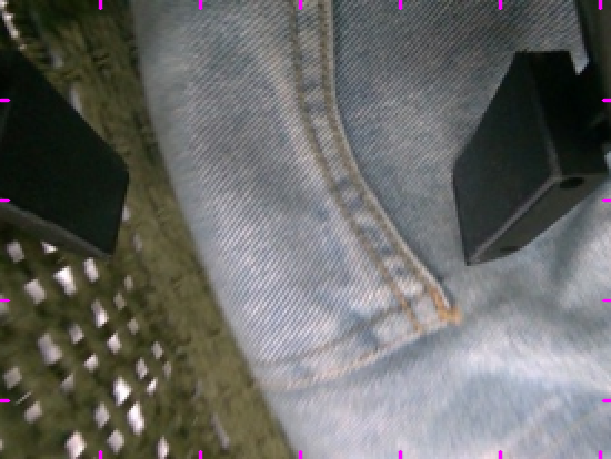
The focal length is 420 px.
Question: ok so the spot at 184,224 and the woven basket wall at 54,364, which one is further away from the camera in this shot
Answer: The spot at 184,224, it's more distant.

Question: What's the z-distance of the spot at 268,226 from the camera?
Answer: Roughly 3.6 inches.

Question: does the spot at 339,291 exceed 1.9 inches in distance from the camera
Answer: Yes.

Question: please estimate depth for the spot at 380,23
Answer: Approximately 3.5 inches.

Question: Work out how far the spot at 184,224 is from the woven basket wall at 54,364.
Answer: Best guess: 2.4 inches.

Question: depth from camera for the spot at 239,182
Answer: About 3.6 inches.

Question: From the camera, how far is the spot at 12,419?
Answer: 3.3 inches.

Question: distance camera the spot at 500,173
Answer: About 2.8 inches.

